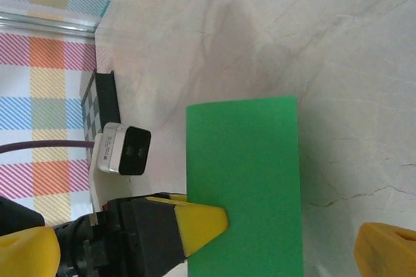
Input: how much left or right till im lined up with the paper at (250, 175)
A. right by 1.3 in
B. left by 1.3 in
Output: A
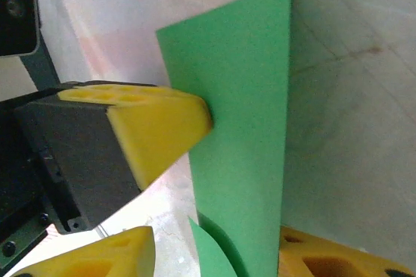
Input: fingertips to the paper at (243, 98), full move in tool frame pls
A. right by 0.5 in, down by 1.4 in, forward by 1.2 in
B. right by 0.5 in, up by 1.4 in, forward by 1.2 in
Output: B
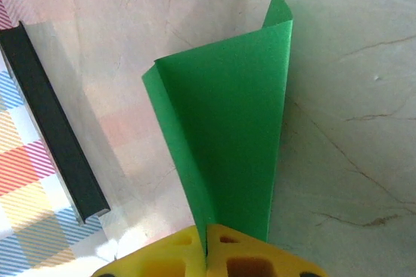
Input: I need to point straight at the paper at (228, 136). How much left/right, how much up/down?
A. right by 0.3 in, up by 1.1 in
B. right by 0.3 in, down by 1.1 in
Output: A
